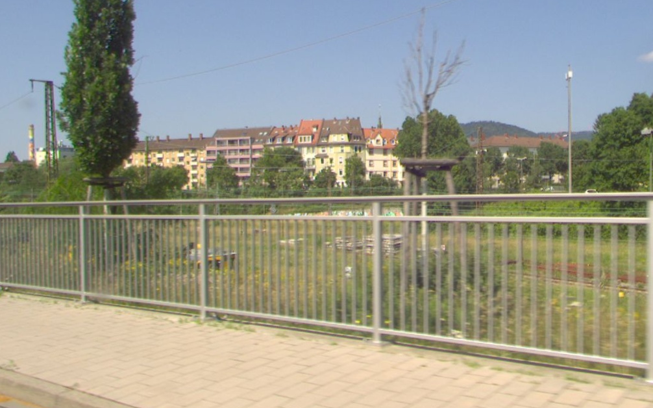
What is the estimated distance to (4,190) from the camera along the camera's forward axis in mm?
29685

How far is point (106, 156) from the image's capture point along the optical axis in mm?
12143

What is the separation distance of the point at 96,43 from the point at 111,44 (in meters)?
0.27

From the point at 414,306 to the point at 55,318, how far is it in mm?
4225

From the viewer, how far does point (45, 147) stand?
50.1 meters

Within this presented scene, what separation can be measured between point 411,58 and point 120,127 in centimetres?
645

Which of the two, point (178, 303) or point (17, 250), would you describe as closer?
point (178, 303)

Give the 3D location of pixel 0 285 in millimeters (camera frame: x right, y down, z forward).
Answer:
(-4910, 1201, 10669)

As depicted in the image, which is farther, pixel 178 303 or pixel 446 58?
pixel 178 303

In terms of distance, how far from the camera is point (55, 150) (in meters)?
51.5

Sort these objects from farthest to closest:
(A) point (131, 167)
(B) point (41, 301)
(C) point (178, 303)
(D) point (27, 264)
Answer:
1. (A) point (131, 167)
2. (D) point (27, 264)
3. (B) point (41, 301)
4. (C) point (178, 303)

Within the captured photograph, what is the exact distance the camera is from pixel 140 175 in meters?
13.8

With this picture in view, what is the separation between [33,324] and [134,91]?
608 centimetres

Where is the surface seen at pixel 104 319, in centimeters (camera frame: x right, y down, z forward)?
(-245, 125, 766)

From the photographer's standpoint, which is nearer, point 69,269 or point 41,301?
point 41,301

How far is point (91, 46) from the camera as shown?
12.1m

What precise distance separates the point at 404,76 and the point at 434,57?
44 centimetres

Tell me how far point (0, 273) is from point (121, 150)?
9.68 feet

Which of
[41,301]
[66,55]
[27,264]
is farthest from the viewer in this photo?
[66,55]

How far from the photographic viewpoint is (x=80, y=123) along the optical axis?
11.9 metres

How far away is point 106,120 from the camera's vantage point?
11942 mm

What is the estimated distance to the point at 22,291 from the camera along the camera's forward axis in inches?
414

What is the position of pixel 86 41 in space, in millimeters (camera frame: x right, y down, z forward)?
(-4184, -2774, 12089)
